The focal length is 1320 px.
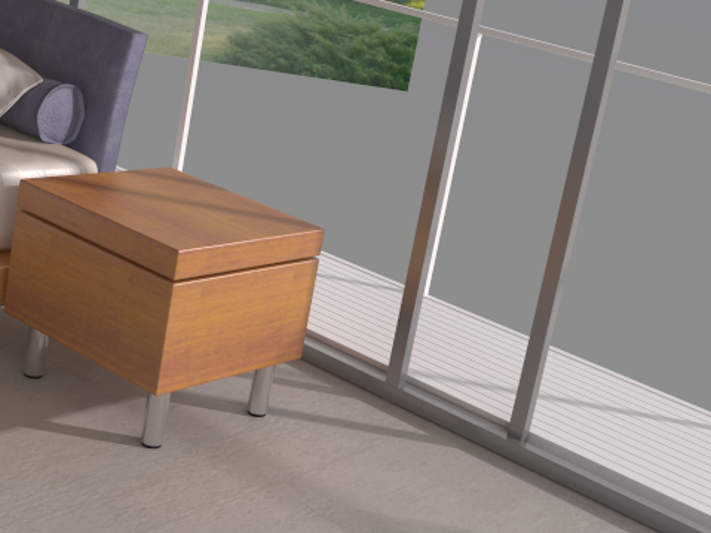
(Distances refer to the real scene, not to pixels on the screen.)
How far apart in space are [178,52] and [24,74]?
2052cm

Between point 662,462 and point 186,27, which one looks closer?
point 662,462

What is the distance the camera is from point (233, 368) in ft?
11.5

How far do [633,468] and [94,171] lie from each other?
1.78 metres

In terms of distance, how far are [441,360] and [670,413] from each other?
73 cm

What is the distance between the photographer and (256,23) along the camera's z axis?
24187mm

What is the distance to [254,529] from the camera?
3134 mm

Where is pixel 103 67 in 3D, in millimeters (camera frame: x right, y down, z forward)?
(-773, -609, 4002)

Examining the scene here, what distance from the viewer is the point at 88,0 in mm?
23462

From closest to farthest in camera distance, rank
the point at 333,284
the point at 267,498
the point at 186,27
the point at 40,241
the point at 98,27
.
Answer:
the point at 267,498 < the point at 40,241 < the point at 98,27 < the point at 333,284 < the point at 186,27

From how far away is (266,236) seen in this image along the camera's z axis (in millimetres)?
3454

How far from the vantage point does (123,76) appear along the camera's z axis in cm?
396

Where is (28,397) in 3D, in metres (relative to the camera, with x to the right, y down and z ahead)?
(-0.89, 0.35, 3.59)

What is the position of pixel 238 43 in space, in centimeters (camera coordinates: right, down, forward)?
(-218, -413, 2426)

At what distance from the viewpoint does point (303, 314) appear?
3684mm

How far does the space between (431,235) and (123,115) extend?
1015mm

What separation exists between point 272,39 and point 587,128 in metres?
21.3

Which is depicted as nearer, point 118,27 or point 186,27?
point 118,27

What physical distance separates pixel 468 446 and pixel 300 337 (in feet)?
1.93

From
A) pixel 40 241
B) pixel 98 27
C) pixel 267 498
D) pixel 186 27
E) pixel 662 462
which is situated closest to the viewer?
pixel 267 498

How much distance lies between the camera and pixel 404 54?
24.9 metres

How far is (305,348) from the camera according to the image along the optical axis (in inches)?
166

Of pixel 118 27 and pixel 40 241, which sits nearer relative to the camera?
pixel 40 241
